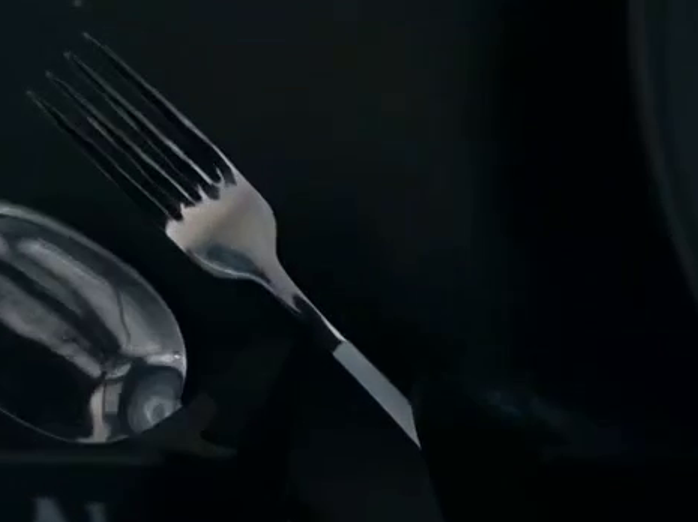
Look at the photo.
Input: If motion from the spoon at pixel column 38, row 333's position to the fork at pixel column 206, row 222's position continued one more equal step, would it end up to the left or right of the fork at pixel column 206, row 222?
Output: right
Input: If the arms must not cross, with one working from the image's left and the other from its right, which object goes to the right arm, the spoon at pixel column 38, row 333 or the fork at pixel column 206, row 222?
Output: the fork
